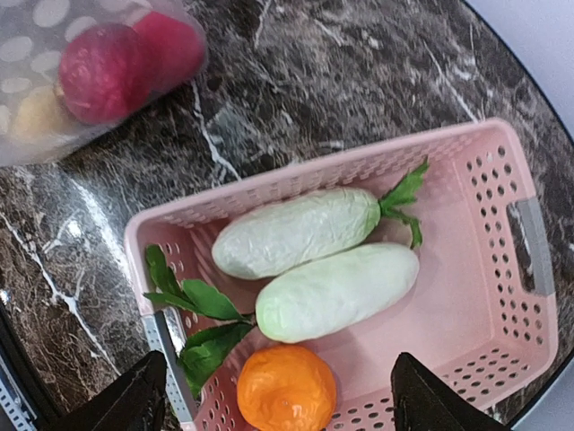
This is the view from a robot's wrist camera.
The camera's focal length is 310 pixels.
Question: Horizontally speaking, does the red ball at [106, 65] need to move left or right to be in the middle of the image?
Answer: Right

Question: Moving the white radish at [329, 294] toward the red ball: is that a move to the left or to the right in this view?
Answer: Left

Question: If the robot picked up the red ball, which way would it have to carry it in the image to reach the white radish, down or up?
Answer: Down

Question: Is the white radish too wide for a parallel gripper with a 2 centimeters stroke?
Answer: Yes

